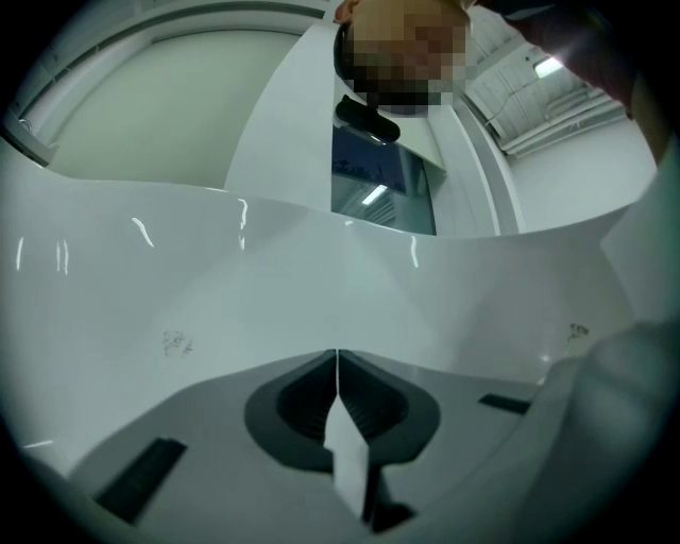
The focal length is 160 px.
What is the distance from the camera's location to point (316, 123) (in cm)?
31.0

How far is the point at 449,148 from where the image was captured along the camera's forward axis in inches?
30.54

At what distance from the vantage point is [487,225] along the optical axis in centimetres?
65.2

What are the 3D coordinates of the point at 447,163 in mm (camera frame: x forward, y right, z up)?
(807, 693, 709)

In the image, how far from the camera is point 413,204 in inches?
38.25

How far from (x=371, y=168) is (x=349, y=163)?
144 mm

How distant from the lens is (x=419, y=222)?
0.976 meters

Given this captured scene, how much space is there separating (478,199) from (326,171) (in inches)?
35.00

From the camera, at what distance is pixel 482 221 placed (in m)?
0.670

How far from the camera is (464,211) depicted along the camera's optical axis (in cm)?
75.2

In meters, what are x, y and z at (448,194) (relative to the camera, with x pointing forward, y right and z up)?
(0.829, 0.670, 0.480)

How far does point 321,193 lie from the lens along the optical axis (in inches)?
12.02

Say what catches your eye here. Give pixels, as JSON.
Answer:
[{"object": "tub wall", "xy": [175, 343]}]
